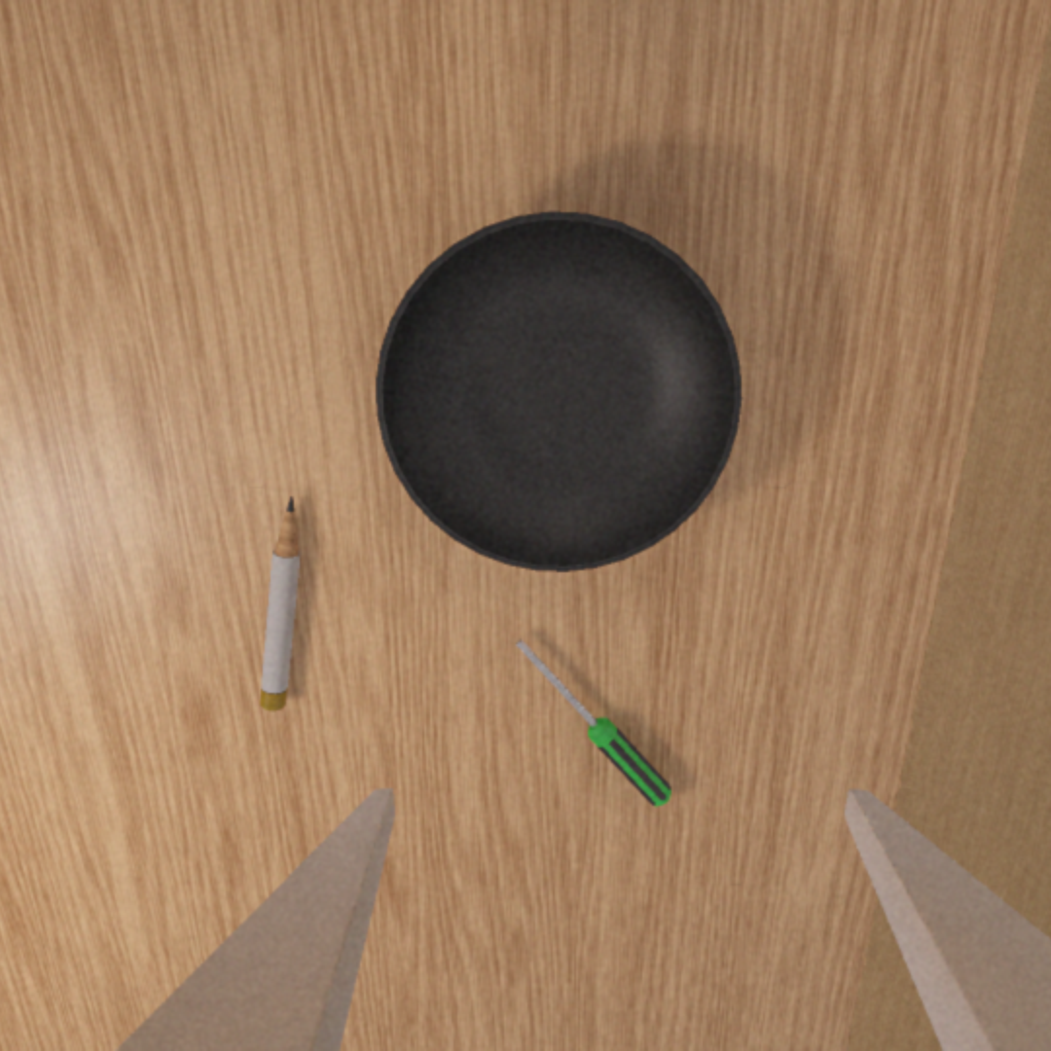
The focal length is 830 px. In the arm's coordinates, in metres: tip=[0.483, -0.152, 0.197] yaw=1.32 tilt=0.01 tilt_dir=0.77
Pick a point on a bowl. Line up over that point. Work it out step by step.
Bowl: at (559, 392)
Spot straight below the gripper: (573, 387)
Gap right in the image ~ -0.007 m
Gap up in the image ~ -0.002 m
Image right, in the arm's axes = (cos(yaw), sin(yaw)) = (cos(1.32), sin(1.32)) = (0.248, 0.969)
Image up, in the arm's axes = (-sin(yaw), cos(yaw)) = (-0.969, 0.248)
Move = gap right * image right + gap up * image up = -0.007 * (0.248, 0.969) + (-0.002) * (-0.969, 0.248) = (0.000, -0.007) m
New position = tip + move = (0.483, -0.152) + (0.000, -0.007) = (0.483, -0.159) m
Length of the move = sqrt(0.000**2 + (-0.007)**2) = 0.007 m
Lined up to begin with (within 0.02 m)? 0.007 < 0.02, so yes
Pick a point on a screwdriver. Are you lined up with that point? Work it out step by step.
Screwdriver: at (612, 742)
Spot straight below the gripper: (573, 387)
Gap right in the image ~ 0.023 m
Gap up in the image ~ -0.188 m
Image right, in the arm's axes = (cos(yaw), sin(yaw)) = (cos(1.32), sin(1.32)) = (0.248, 0.969)
Image up, in the arm's axes = (-sin(yaw), cos(yaw)) = (-0.969, 0.248)
Move = gap right * image right + gap up * image up = 0.023 * (0.248, 0.969) + (-0.188) * (-0.969, 0.248) = (0.188, -0.024) m
New position = tip + move = (0.483, -0.152) + (0.188, -0.024) = (0.671, -0.176) m
Length of the move = sqrt(0.188**2 + (-0.024)**2) = 0.190 m
Lined up (within 0.02 m)? 0.190 >= 0.02, so no
